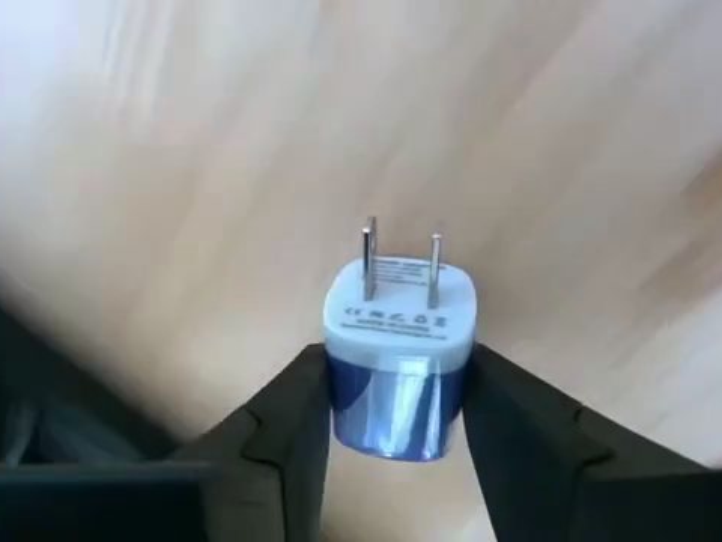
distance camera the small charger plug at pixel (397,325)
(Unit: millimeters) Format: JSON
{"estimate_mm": 93}

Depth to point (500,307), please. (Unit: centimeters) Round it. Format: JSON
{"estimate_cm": 11}

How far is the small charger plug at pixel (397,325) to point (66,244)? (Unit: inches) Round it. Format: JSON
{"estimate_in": 4}

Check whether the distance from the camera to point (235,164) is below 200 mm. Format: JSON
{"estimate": true}

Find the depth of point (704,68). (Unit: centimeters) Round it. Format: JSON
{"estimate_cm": 8}

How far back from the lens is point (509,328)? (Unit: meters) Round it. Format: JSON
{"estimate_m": 0.12}

